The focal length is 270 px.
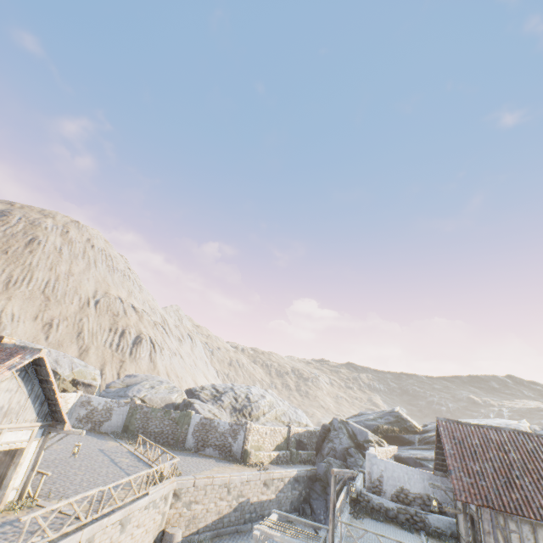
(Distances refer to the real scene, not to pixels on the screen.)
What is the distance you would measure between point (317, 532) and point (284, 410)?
24424 millimetres

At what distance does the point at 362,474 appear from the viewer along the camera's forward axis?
22797 millimetres

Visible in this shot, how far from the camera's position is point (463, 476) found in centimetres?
1231

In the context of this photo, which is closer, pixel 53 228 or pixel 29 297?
pixel 29 297

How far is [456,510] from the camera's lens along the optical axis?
13.3 meters

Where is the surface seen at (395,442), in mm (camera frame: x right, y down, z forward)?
(13827, 19019, 30203)

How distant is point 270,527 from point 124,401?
21.1m

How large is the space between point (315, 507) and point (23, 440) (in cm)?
2267

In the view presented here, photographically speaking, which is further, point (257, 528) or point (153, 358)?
point (153, 358)

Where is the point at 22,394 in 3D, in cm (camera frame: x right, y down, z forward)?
(-1035, 510, 1129)

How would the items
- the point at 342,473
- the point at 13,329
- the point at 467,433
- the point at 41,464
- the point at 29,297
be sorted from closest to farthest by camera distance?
the point at 342,473, the point at 467,433, the point at 41,464, the point at 13,329, the point at 29,297

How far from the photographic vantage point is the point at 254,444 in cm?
2569

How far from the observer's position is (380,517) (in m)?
16.1

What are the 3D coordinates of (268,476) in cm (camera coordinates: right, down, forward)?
(-24, 1661, 2202)

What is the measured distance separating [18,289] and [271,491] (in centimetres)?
5895

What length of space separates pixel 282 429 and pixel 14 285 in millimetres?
57644

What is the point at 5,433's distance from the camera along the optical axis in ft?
35.7

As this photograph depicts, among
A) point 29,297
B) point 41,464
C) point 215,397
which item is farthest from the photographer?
point 29,297

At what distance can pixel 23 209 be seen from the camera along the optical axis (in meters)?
78.0

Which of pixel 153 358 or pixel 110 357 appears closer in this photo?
pixel 110 357

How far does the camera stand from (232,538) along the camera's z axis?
18.3 meters

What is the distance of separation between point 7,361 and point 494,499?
67.3 feet

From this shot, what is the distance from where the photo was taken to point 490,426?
14.3 metres
